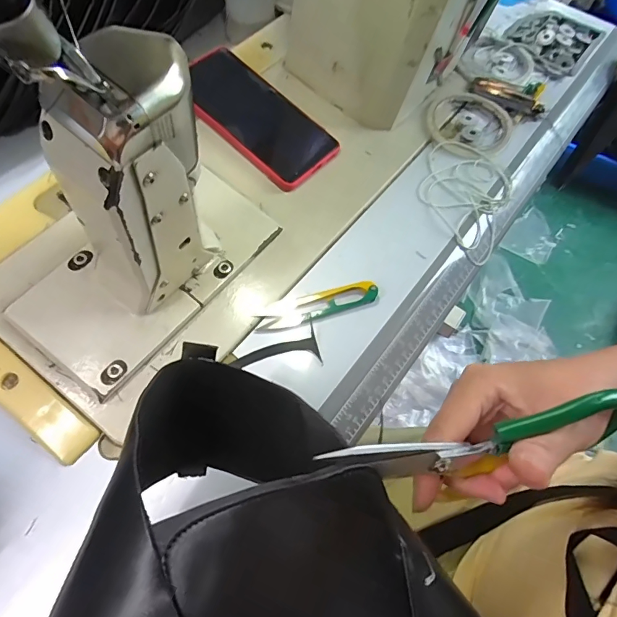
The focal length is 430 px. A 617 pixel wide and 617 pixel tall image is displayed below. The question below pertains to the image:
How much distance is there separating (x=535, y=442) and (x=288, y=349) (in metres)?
0.188

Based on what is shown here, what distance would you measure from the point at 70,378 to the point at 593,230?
1548 millimetres

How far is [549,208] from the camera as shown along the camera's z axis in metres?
1.366

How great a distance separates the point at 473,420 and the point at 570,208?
1439 mm

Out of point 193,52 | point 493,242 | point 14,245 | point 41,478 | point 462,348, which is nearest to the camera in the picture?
point 41,478

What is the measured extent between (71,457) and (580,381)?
0.317 meters

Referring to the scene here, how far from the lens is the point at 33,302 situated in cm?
31.7

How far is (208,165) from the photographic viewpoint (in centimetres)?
39.4

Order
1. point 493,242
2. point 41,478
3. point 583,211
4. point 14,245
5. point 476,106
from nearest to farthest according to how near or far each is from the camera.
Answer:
point 41,478 → point 14,245 → point 493,242 → point 476,106 → point 583,211

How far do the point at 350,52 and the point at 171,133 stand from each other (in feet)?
0.857

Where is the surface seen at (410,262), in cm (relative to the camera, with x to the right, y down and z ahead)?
(9.1, -4.1, 38.5)

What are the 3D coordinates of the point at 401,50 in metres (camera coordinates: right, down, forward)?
(0.079, -0.220, 0.367)

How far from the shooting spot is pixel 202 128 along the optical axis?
41.3 cm

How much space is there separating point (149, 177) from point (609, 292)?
4.713 feet

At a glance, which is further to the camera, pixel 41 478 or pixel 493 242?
pixel 493 242

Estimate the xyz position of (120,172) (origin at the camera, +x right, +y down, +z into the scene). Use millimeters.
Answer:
(-87, -63, 200)

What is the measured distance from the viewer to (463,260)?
1.302ft

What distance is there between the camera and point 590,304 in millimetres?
1255

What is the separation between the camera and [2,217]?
1.135 ft

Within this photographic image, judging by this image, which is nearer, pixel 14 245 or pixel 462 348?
pixel 14 245

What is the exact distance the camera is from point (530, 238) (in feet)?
4.420

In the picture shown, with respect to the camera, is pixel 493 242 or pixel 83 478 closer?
pixel 83 478

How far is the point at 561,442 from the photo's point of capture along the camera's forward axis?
0.636 feet
